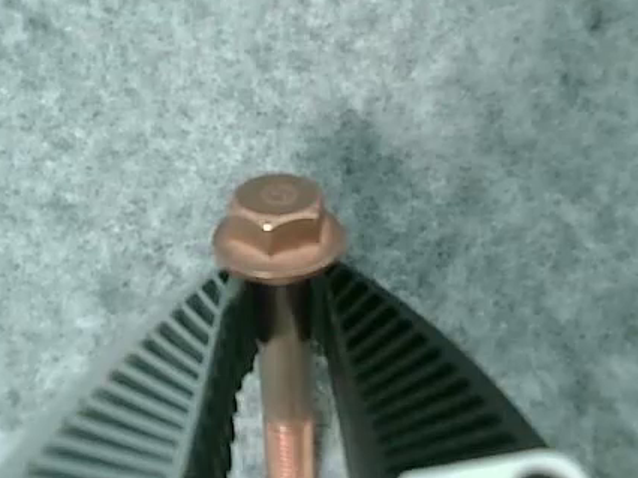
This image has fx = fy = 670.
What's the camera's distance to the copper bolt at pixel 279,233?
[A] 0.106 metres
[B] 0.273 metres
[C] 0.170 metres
[A] 0.106 metres
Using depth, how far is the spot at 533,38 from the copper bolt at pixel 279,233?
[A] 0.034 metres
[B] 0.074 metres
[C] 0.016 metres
[B] 0.074 metres
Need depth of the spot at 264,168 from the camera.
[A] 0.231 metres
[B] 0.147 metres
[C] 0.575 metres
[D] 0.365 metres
[B] 0.147 metres
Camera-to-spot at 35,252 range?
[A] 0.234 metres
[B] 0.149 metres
[B] 0.149 metres
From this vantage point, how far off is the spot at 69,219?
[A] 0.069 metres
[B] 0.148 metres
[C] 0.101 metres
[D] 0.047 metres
[B] 0.148 metres
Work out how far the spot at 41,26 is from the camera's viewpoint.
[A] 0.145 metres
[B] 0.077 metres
[A] 0.145 metres
